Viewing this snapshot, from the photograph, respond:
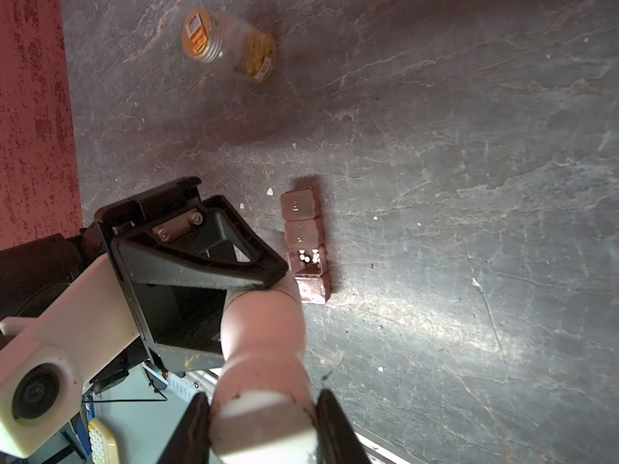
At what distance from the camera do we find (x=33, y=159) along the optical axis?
578 mm

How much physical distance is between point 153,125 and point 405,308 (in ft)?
1.382

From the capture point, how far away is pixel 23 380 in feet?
0.343

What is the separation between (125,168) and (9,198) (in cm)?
28.7

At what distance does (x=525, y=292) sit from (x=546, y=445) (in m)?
0.119

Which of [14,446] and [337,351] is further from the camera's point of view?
[337,351]

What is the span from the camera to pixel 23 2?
527mm

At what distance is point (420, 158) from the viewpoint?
29.4 centimetres

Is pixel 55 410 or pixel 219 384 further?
pixel 55 410

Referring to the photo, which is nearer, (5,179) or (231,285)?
(231,285)

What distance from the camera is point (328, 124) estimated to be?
1.073 feet

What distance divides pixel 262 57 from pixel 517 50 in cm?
21.0

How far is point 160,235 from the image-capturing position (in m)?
0.149

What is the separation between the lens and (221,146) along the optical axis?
15.73 inches

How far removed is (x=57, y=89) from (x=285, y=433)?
0.812 metres

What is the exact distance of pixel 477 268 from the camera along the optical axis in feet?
0.948

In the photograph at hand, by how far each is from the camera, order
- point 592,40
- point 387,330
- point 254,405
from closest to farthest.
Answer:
point 254,405 → point 592,40 → point 387,330

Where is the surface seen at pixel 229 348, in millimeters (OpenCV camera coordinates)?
(-29, 38, 108)

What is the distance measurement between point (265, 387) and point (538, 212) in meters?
0.257

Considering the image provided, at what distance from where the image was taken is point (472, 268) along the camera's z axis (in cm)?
29.1

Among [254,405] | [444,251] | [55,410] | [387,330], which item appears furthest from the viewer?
[387,330]

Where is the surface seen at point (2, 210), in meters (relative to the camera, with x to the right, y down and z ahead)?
(-0.617, -0.041, 0.542)

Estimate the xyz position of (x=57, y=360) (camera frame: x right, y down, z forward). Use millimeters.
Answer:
(-105, 51, 117)
